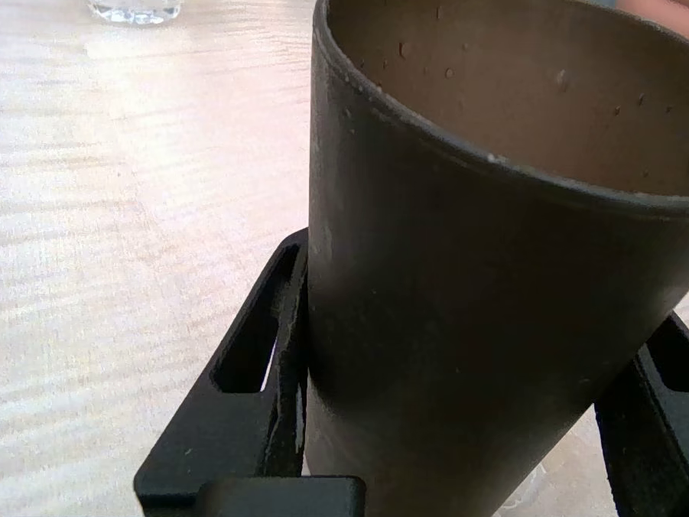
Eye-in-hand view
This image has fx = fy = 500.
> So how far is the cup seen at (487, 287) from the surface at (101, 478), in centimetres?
~12.7 cm.
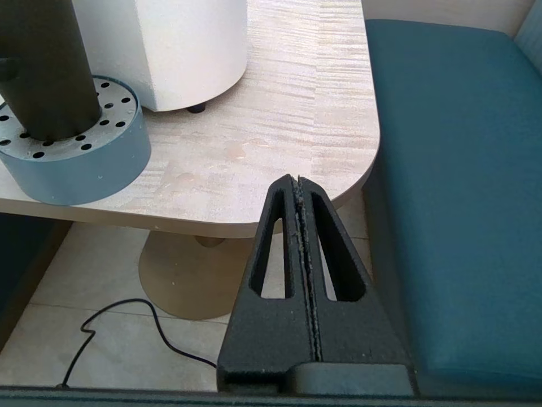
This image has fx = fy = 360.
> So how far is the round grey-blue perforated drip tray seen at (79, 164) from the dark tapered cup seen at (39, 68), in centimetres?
~7.0 cm.
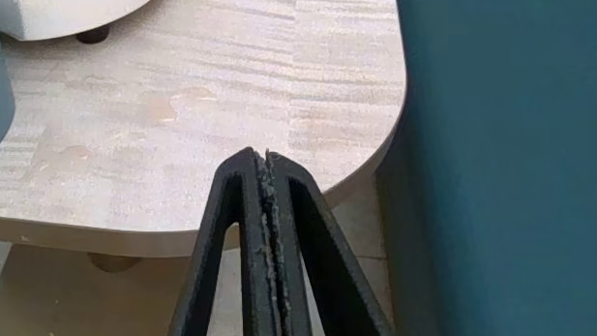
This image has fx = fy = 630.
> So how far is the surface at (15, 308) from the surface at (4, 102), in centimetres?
~74.3 cm.
